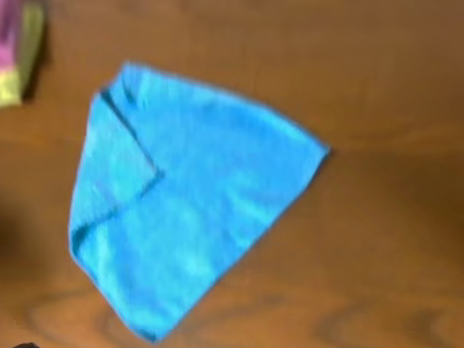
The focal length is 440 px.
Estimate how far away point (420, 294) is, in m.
0.442
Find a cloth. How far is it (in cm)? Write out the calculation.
Location: (199, 164)
Edges: (82, 267), (242, 98)
Size in pixels = √((242 - 82)² + (267 - 98)²) = 233 px
True size ≈ 27.8 cm
Distance = focal length × true size / size in pixels = 440 × 27.8 / 233 = 52.5 cm
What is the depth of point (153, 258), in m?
0.490
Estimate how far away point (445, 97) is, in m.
0.522
